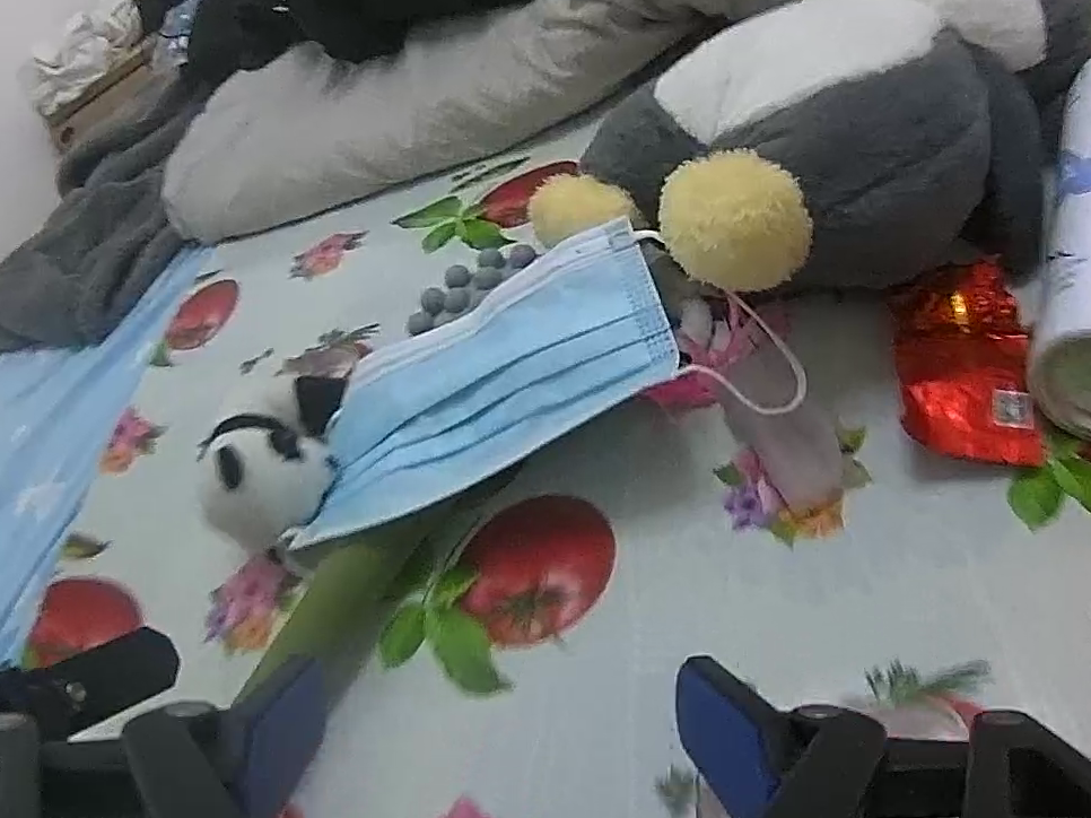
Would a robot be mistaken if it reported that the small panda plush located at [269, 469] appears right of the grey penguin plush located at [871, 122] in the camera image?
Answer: yes
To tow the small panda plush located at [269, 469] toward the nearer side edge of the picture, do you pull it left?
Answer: yes
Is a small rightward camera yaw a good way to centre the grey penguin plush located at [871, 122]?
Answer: yes
